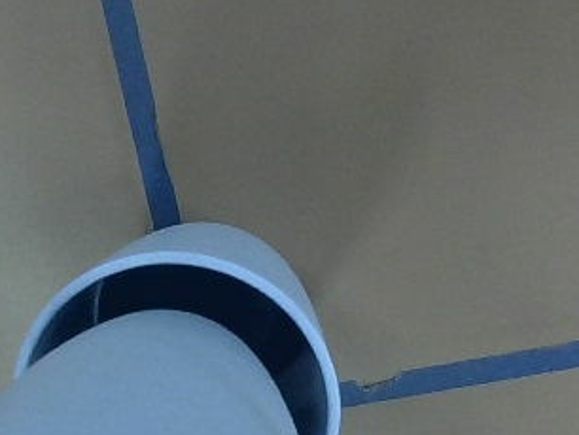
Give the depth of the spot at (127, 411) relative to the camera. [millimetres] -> 135 millimetres, roughly.
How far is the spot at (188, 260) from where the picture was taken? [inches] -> The spot at (188, 260) sits about 8.3 inches away.
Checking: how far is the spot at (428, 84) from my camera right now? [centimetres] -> It's 29.3 centimetres away.
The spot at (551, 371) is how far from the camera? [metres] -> Roughly 0.309 metres from the viewpoint.
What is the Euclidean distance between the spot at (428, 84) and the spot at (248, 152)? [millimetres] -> They're about 63 millimetres apart.
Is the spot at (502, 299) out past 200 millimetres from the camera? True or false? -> true
